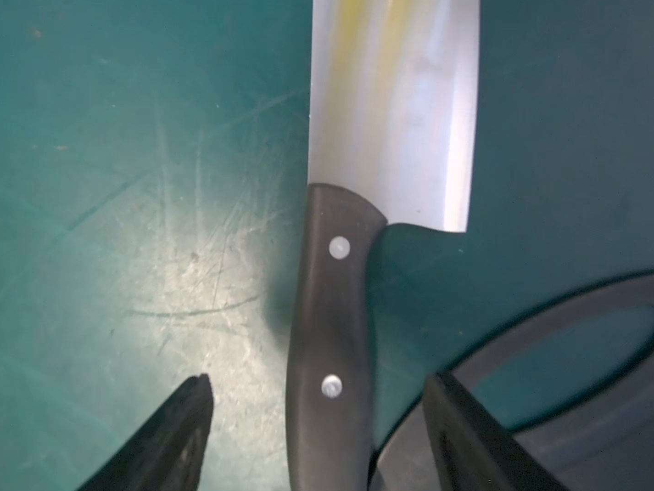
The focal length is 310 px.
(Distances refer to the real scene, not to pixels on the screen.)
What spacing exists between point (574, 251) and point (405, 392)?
8.6cm

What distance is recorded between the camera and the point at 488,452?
0.07 metres

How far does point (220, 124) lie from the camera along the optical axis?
0.12 metres

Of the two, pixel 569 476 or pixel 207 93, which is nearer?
pixel 207 93

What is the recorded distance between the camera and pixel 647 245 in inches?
5.19

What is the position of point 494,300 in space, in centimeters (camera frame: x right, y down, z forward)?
(6.8, 2.1, 13.2)

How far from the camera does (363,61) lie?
11.7 cm

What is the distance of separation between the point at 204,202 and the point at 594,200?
156mm

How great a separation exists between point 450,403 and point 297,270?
0.07 meters

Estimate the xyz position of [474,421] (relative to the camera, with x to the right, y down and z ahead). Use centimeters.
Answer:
(3.5, 4.0, 7.9)

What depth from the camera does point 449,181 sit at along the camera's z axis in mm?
124

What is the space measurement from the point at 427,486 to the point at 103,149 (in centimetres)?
18.8

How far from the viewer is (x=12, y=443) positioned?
0.424 ft

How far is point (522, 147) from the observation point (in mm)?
126

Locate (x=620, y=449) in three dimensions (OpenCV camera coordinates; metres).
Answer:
(0.121, 0.078, 0.139)

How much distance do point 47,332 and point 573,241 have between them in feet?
0.72

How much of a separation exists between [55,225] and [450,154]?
163mm

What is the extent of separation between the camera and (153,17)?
0.12 m

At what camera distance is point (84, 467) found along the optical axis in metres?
0.13

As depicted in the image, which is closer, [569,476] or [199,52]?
[199,52]
